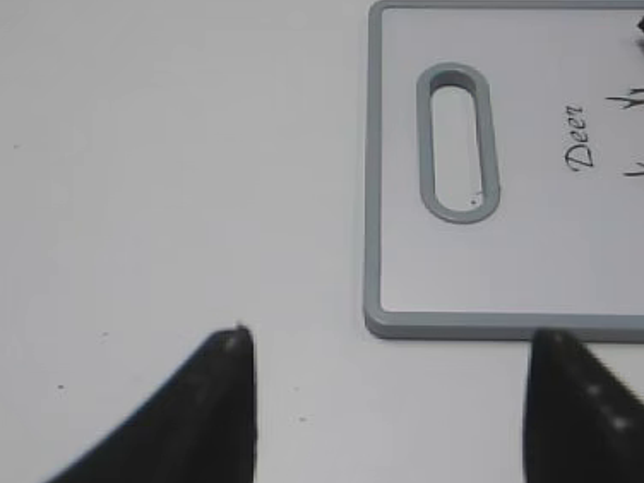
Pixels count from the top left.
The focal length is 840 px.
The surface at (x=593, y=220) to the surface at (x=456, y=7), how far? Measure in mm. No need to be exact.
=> Approximately 171 millimetres
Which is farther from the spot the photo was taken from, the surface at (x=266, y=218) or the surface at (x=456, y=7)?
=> The surface at (x=456, y=7)
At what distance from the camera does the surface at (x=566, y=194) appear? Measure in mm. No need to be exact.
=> Approximately 411 millimetres
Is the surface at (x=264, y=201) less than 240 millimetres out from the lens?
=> No
